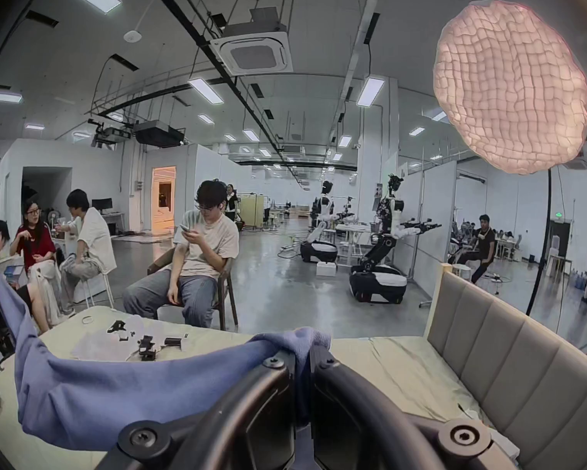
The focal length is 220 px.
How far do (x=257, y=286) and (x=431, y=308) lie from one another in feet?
7.67

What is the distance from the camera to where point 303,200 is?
7606 mm

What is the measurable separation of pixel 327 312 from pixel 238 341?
1.49 meters

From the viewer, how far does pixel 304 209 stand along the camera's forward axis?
24.220 ft

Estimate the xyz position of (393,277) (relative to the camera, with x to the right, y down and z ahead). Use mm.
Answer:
(1183, 493, 2395)

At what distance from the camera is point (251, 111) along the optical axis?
5.27m

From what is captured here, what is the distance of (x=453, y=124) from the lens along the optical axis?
87.6 centimetres

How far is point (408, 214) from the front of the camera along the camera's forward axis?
3360mm

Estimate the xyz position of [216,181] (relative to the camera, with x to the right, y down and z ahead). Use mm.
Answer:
(-546, -381, 1476)

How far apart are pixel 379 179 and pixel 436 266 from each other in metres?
3.65

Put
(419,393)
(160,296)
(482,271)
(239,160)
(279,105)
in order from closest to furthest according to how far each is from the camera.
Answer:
(419,393)
(160,296)
(482,271)
(279,105)
(239,160)

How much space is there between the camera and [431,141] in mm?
6225

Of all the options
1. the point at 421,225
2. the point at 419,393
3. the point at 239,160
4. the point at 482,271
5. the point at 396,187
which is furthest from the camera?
the point at 239,160

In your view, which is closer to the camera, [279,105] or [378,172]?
[378,172]

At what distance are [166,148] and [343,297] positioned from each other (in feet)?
24.20

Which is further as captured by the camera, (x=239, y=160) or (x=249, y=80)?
(x=239, y=160)

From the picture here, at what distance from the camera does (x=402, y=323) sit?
1.94 meters

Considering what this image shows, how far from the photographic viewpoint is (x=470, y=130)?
791 mm

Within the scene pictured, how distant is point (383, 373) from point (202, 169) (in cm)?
752.0

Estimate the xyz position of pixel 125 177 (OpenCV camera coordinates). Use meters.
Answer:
(-5.667, -2.041, 5.892)

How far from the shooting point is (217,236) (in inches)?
60.45

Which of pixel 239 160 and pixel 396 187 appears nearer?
pixel 396 187

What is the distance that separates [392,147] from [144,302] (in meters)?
6.17
